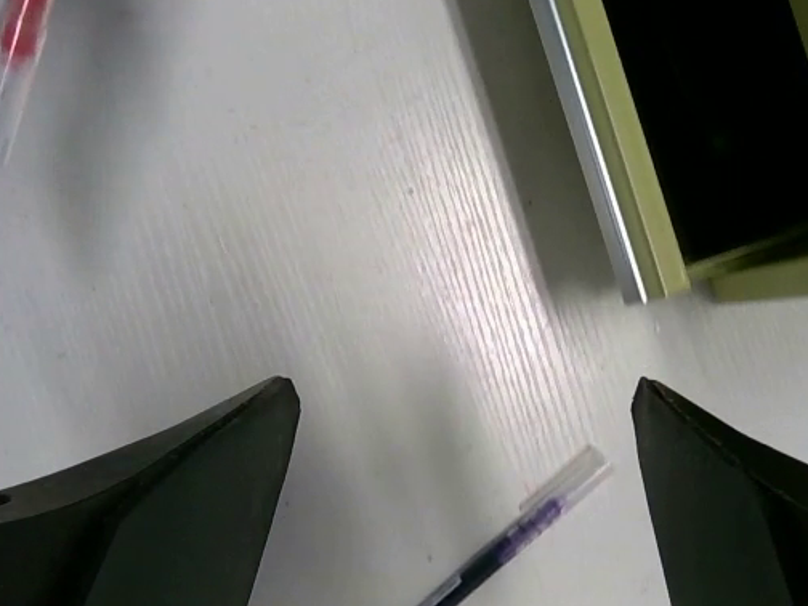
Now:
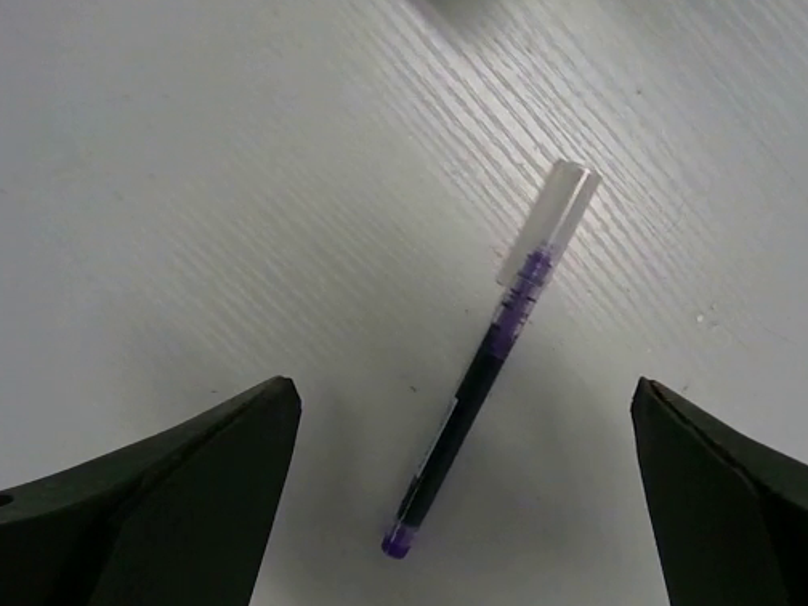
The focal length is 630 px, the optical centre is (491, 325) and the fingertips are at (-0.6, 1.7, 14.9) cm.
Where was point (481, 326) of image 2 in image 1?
[497, 530]
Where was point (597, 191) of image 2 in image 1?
[607, 475]
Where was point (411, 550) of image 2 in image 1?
out of view
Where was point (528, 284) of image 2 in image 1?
[541, 519]
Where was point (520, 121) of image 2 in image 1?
[578, 409]
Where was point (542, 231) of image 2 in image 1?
[564, 488]
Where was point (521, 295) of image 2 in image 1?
[534, 525]
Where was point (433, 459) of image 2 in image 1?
out of view
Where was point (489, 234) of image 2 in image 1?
[526, 472]
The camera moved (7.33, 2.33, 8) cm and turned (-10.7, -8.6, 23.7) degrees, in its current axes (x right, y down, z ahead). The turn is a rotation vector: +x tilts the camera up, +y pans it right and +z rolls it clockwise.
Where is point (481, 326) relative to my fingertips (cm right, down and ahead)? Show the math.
Same point in image 1: (497, 530)
Lens distortion: small
With the camera's turn undone = (497, 530) rotated by (10.7, 8.6, -23.7) degrees = (645, 374)
Parallax in x = 645 - 481 = 164 px
Pixels from centre = 645 - 491 = 154 px
Depth = (focal length * move right - pixels from centre * move ahead) / parallax = (630 * 7.33 - 154 * 8) / 164 = (4617.9 - 1232) / 164 = 3385.9 / 164 = 20.6 cm
Right of the camera = (x - centre x) * depth / focal length = (481 - 491) * 20.6 / 630 = -0.3 cm
Down from the camera = (y - centre y) * depth / focal length = (326 - 325) * 20.6 / 630 = 0.0 cm
From the fingertips = (right, down, depth) - fingertips = (-0.3, 0.0, 20.6) - (-0.6, 1.7, 14.9) = (0.3, -1.7, 5.7) cm
Would closing now pinch that exact spot? no
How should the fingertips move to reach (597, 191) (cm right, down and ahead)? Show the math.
Same point in image 1: (607, 475)
Lens distortion: small
With the camera's turn undone = (607, 475) rotated by (10.7, 8.6, -23.7) degrees = (731, 282)
Parallax in x = 731 - 597 = 134 px
Pixels from centre = 731 - 491 = 240 px
Depth = (focal length * move right - pixels from centre * move ahead) / parallax = (630 * 7.33 - 240 * 8) / 134 = (4617.9 - 1920) / 134 = 2697.9 / 134 = 20.1 cm
Right of the camera = (x - centre x) * depth / focal length = (597 - 491) * 20.1 / 630 = 3.4 cm
Down from the camera = (y - centre y) * depth / focal length = (191 - 325) * 20.1 / 630 = -4.3 cm
From the fingertips = (right, down, depth) - fingertips = (3.4, -4.3, 20.1) - (-0.6, 1.7, 14.9) = (4.0, -6.0, 5.2) cm
Would closing now pinch that exact spot? no
